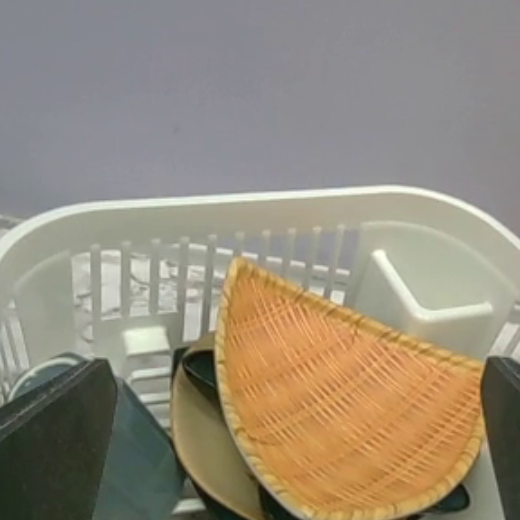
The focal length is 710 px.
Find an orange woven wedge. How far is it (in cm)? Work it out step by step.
Position in the image: (351, 414)
Endpoints: (217, 365), (465, 472)
Size in the image = sqrt((465 - 217)^2 + (472 - 365)^2) = 270 px
Real size: about 18.3 cm
Distance from the camera = focal length * real size / size in the image = 710 * 18.3 / 270 = 48.1 cm
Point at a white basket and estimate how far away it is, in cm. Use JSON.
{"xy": [412, 259], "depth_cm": 61.8}
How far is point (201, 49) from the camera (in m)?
0.63
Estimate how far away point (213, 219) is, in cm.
54.1
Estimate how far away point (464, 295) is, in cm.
60.3
